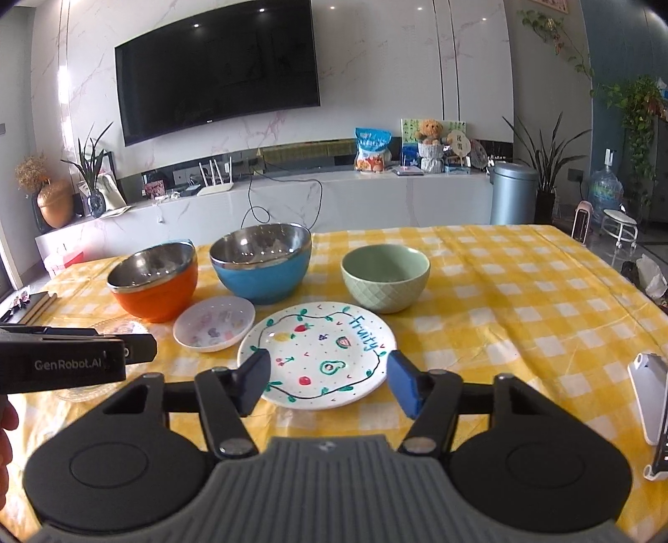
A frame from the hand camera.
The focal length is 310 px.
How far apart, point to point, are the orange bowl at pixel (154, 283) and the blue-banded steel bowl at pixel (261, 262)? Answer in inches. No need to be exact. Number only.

5

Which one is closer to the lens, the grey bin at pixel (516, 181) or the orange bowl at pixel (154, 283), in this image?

orange bowl

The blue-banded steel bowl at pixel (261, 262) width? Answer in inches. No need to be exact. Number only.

4

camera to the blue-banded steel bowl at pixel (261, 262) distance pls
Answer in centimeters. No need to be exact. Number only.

32

